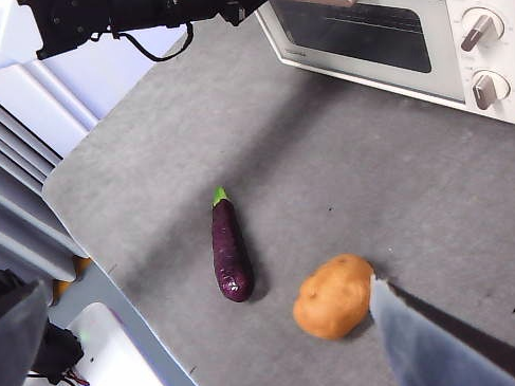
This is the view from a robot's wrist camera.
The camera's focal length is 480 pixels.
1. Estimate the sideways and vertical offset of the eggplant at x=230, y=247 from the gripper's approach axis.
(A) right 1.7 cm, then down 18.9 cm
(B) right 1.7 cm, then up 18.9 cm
(A) right 1.7 cm, then down 18.9 cm
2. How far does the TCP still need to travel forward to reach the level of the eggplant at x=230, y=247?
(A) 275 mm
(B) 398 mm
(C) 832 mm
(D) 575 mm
(B) 398 mm
